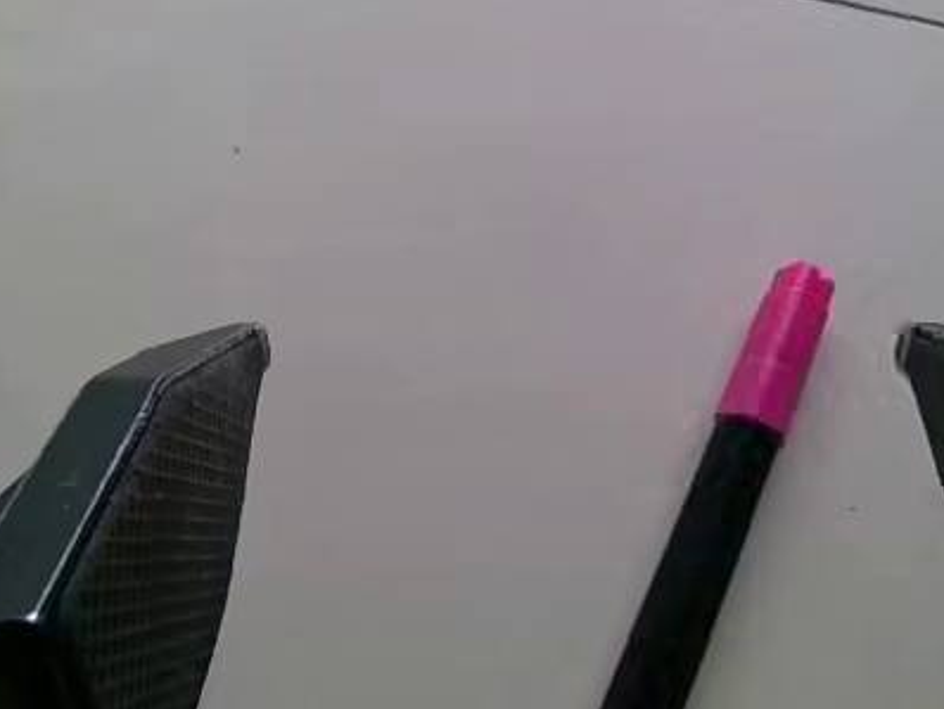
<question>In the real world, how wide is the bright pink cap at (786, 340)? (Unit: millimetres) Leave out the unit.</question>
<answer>12</answer>
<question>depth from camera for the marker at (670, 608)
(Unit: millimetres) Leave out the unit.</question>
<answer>145</answer>
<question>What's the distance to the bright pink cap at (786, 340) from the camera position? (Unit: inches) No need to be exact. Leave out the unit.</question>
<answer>7</answer>
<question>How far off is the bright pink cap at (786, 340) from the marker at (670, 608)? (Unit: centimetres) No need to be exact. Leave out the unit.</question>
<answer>5</answer>
